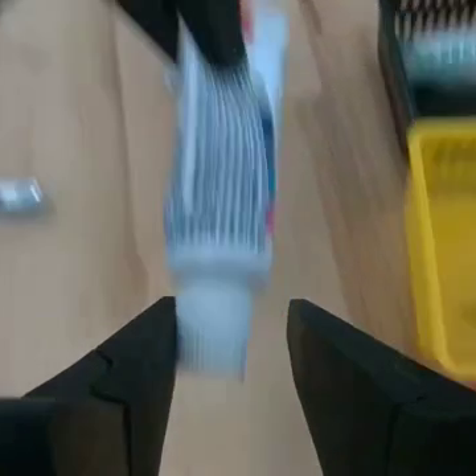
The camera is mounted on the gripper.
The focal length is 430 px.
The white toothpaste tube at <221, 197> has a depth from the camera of 3.8 in.
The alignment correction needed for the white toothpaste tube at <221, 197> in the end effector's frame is 0.2 in left and 1.2 in up.
